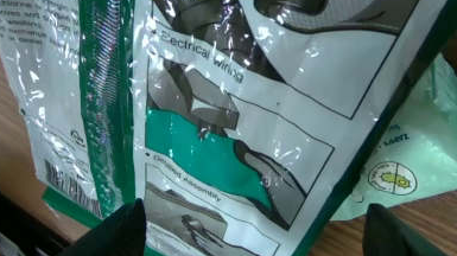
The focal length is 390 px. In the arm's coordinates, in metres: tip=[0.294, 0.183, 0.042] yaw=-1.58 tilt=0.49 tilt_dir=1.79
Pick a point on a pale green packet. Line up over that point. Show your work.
Pale green packet: at (440, 154)
Where the gripper would land: (272, 191)
Offset right in the picture ≈ 0.038 m
Offset up in the picture ≈ 0.016 m
Picture right, in the arm's axes = (cos(yaw), sin(yaw)) = (cos(-1.58), sin(-1.58)) = (-0.009, -1.000)
Picture up, in the arm's axes = (-sin(yaw), cos(yaw)) = (1.000, -0.009)
Move = offset right · picture right + offset up · picture up = 0.038 · (-0.009, -1.000) + 0.016 · (1.000, -0.009) = (0.016, -0.038) m
Goal = tip + move = (0.294, 0.183) + (0.016, -0.038) = (0.310, 0.145) m
Distance to move = √(0.016² + (-0.038)²) = 0.041 m
Lined up before the move (within 0.02 m)? 0.041 ≥ 0.02, so no
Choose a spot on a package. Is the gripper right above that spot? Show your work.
Package: at (224, 6)
Where the gripper would land: (272, 191)
Offset right in the picture ≈ -0.010 m
Offset up in the picture ≈ 0.051 m
Picture right, in the arm's axes = (cos(yaw), sin(yaw)) = (cos(-1.58), sin(-1.58)) = (-0.009, -1.000)
Picture up, in the arm's axes = (-sin(yaw), cos(yaw)) = (1.000, -0.009)
Move = offset right · picture right + offset up · picture up = -0.010 · (-0.009, -1.000) + 0.051 · (1.000, -0.009) = (0.051, 0.010) m
Goal = tip + move = (0.294, 0.183) + (0.051, 0.010) = (0.345, 0.193) m
Distance to move = √(0.051² + 0.010²) = 0.052 m
Lined up (within 0.02 m)? 0.052 ≥ 0.02, so no
